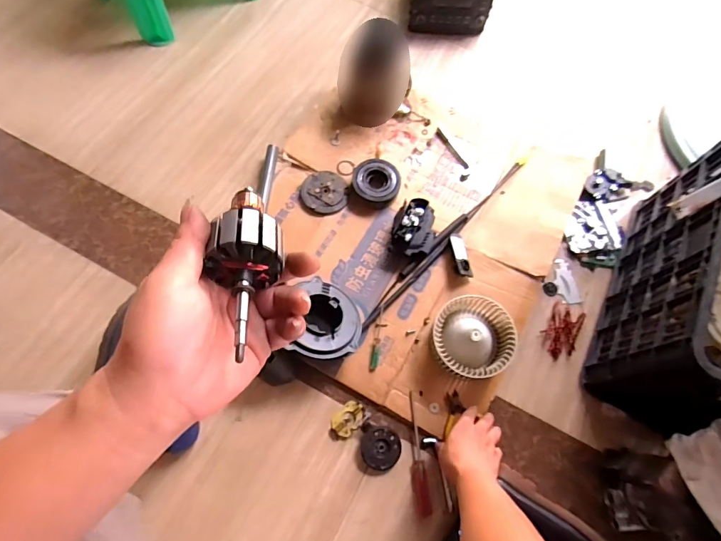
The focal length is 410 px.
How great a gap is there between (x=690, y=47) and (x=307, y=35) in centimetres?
108.8

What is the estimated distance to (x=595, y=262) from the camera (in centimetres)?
85.5

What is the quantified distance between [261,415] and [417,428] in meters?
0.28

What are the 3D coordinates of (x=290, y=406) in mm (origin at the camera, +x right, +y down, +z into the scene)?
(-125, 244, 731)

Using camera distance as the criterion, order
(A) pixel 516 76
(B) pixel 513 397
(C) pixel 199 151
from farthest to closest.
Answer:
(A) pixel 516 76 > (C) pixel 199 151 > (B) pixel 513 397

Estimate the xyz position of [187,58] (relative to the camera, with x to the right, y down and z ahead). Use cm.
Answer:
(-44.8, -54.8, 106.1)

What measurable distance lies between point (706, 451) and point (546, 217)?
47.9 cm

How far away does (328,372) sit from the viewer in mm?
742

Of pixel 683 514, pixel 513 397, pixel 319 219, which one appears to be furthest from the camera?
pixel 319 219

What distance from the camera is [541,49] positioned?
1149mm

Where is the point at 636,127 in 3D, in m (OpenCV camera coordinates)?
(0.683, -0.352, 0.996)

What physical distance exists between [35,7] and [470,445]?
1.55 meters

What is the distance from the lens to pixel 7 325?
0.77 metres

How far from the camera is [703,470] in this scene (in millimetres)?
549

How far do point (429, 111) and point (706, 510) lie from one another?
89.2cm

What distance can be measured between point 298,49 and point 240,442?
3.229 feet

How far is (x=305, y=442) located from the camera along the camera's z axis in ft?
2.33

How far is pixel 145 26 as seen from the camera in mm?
1053

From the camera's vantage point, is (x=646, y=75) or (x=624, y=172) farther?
(x=646, y=75)

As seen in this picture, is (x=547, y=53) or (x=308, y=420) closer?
(x=308, y=420)

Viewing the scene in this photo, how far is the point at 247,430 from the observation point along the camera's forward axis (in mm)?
719

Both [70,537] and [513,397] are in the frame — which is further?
[513,397]

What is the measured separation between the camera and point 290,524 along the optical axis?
0.67 meters
